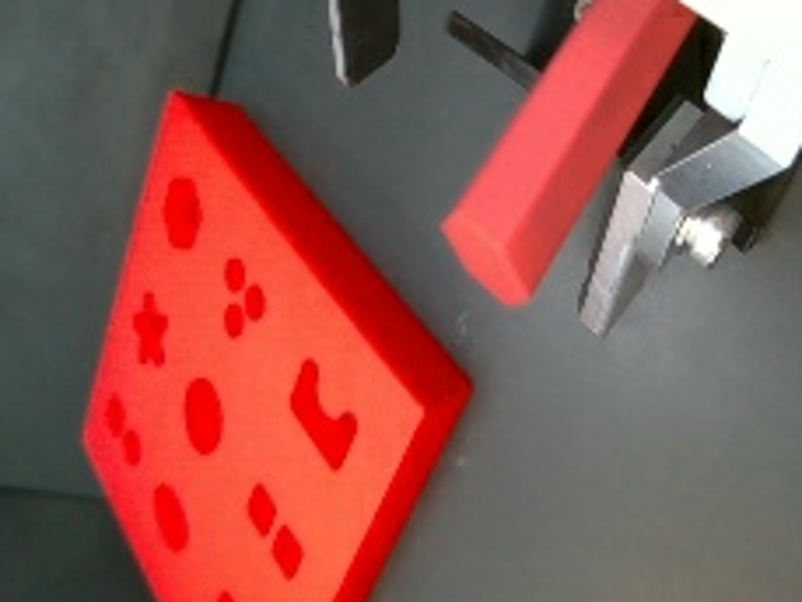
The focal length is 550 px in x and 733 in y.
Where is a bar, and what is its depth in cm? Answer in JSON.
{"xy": [562, 138], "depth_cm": 16.2}
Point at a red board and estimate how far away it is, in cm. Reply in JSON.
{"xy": [246, 400], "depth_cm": 31.6}
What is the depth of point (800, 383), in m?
0.215
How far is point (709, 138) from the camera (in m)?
0.094
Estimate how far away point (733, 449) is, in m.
0.229
